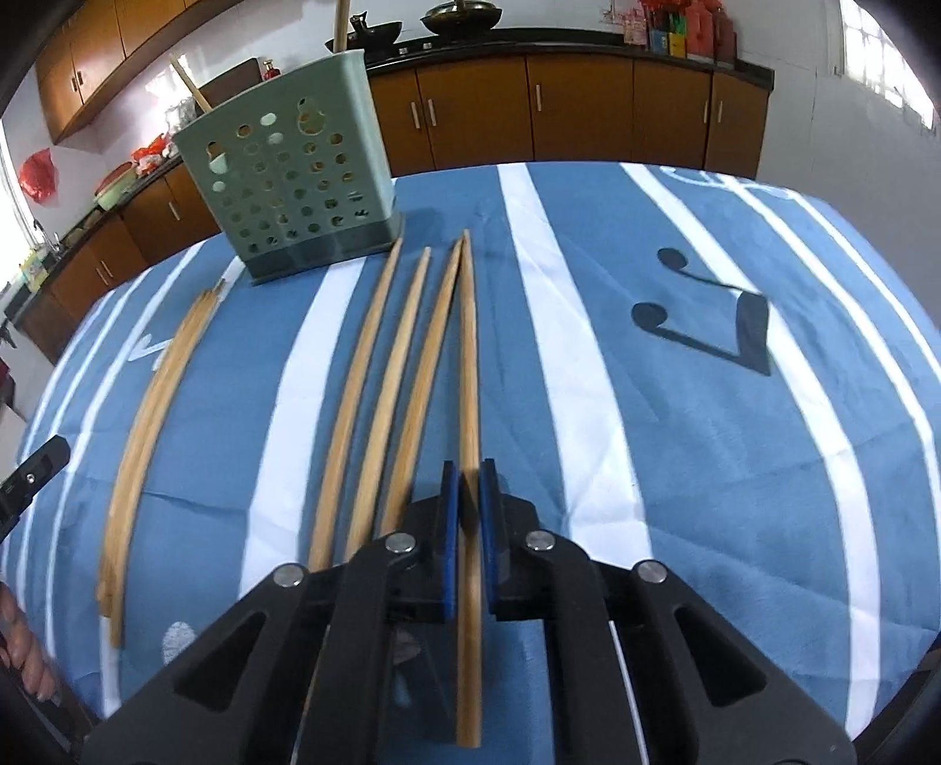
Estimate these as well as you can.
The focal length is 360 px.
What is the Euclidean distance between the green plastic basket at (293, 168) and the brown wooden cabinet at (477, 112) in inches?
46.9 in
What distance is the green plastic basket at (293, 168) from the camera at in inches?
7.0 in
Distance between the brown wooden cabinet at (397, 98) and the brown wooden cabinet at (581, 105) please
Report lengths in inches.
26.3 in
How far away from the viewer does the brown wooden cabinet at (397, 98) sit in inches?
37.5 in
